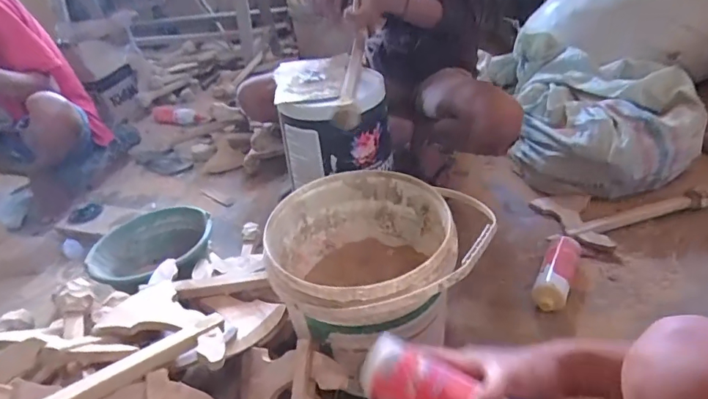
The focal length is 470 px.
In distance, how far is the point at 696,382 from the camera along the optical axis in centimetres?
31.9

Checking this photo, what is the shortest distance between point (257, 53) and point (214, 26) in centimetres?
63.7

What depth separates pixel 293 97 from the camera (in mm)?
1082

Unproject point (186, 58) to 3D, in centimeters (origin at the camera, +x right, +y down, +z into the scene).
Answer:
(-80.8, -68.1, 226.4)

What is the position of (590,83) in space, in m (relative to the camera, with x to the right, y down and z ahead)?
(0.659, -0.322, 1.309)

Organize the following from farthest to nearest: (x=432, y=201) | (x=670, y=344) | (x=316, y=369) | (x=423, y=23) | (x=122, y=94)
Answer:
(x=122, y=94) → (x=423, y=23) → (x=432, y=201) → (x=316, y=369) → (x=670, y=344)

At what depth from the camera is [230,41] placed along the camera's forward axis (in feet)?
7.354

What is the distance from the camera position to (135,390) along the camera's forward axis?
0.605 m

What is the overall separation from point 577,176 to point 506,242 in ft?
0.870

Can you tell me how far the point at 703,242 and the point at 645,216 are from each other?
0.127 m

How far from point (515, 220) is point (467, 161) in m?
0.261

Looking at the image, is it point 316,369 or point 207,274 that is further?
point 207,274

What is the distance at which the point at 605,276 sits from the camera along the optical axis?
1025 mm

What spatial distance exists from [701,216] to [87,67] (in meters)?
1.977

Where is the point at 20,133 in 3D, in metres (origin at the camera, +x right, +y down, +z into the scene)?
(-0.890, -0.177, 1.253)

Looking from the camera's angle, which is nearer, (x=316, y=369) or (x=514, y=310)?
(x=316, y=369)

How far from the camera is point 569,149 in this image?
1.204 m

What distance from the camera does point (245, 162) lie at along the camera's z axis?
5.034 feet

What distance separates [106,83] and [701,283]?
1.949m

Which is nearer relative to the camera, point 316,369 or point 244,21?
point 316,369

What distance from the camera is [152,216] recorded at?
1.070 meters

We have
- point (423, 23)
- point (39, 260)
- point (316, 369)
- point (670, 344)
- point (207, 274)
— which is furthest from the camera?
point (39, 260)

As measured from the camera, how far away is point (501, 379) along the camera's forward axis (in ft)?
1.580
